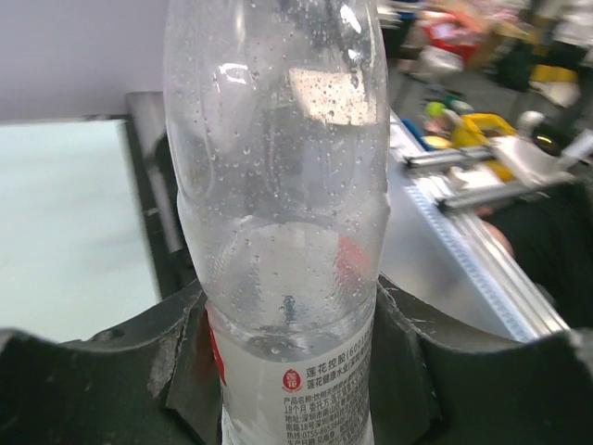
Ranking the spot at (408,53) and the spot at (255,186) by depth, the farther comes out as the spot at (408,53).
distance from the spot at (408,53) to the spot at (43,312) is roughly 159 centimetres
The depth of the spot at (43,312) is 43 centimetres.
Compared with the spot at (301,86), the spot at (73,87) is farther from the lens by 57 centimetres.
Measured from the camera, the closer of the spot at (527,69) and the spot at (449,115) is the spot at (449,115).
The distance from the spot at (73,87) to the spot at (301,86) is 73 centimetres.
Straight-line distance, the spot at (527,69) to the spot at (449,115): 127 centimetres.
